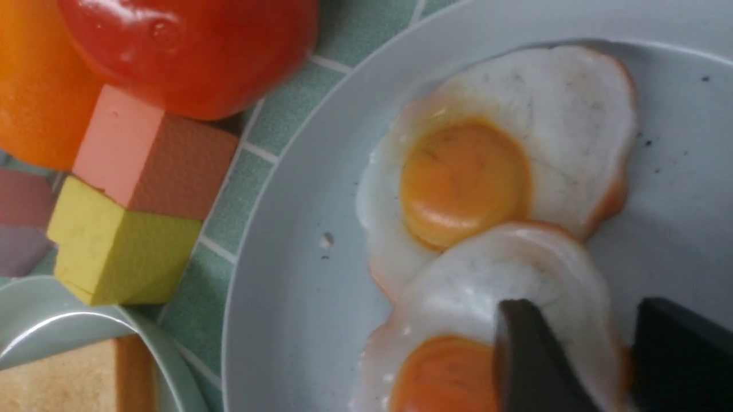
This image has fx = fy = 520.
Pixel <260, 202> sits 0.173 m from the camera.
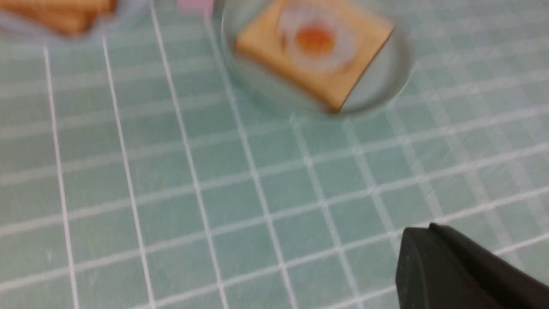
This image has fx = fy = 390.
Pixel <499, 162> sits 0.381 m from the camera.
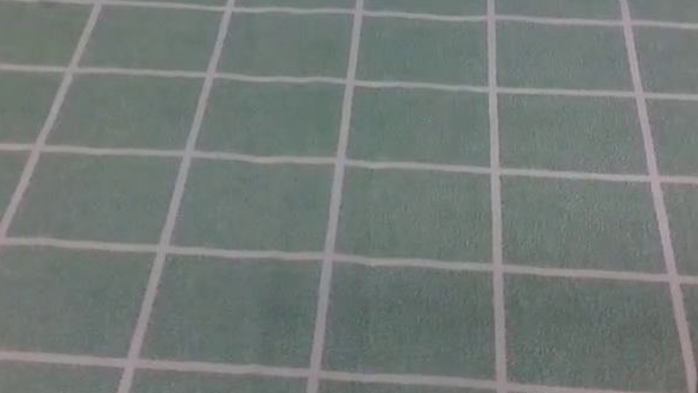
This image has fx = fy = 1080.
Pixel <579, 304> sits 0.298 m from the camera.
